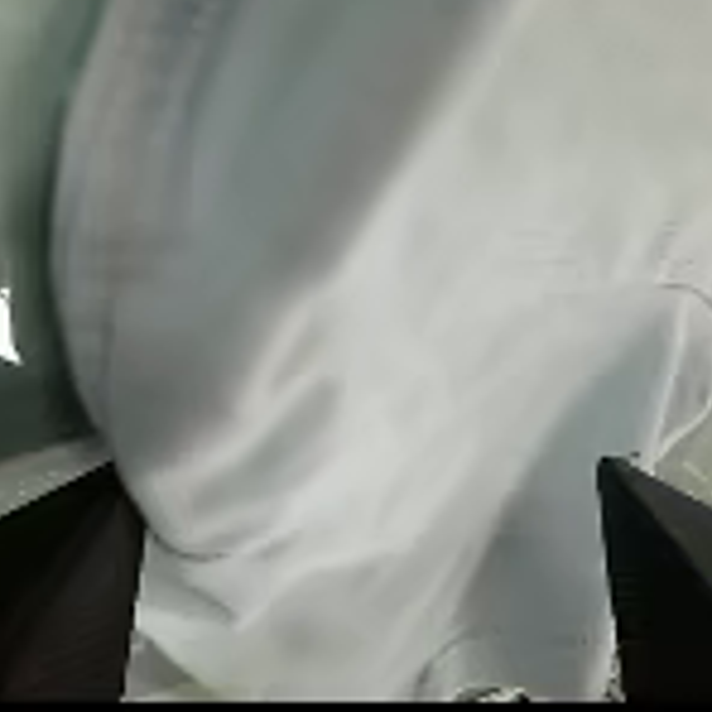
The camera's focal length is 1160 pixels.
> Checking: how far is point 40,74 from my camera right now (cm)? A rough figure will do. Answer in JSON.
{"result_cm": 13}
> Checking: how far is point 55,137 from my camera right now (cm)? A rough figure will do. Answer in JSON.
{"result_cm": 13}
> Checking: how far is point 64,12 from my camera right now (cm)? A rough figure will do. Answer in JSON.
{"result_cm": 12}
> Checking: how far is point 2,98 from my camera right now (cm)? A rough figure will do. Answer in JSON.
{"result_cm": 13}
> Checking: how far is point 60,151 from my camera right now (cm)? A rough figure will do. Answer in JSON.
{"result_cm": 14}
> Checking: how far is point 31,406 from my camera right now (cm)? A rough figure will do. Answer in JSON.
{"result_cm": 16}
